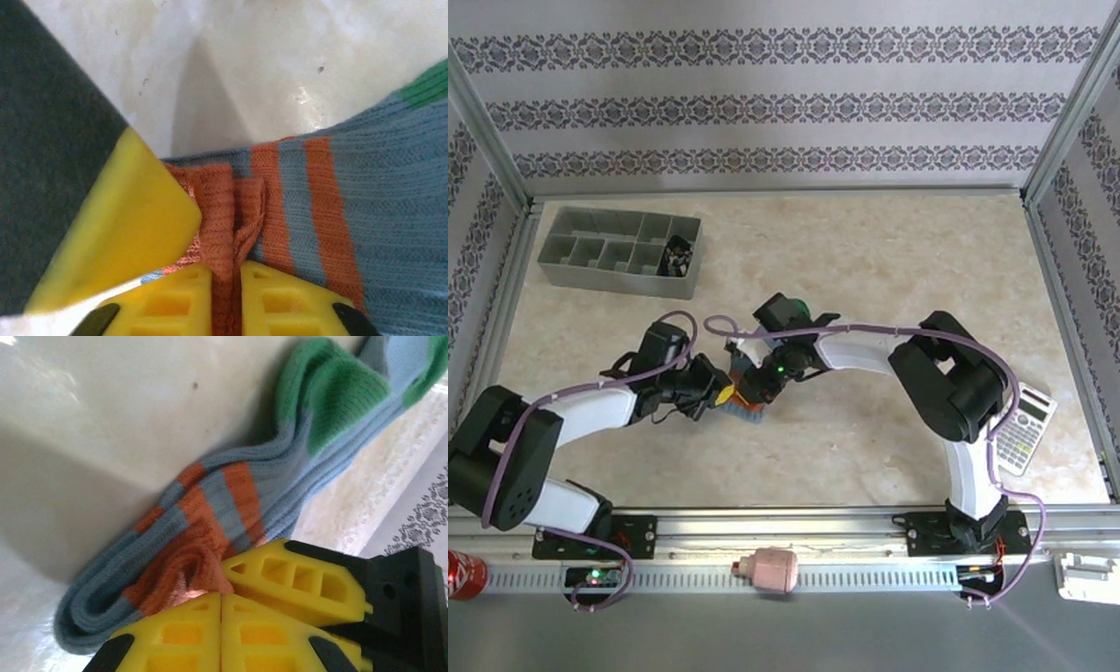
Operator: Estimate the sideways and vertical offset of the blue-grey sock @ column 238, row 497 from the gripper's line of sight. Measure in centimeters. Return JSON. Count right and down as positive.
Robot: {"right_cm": 0.6, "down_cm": -2.8}
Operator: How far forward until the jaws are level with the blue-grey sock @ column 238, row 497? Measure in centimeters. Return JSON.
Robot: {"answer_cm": 2.8}
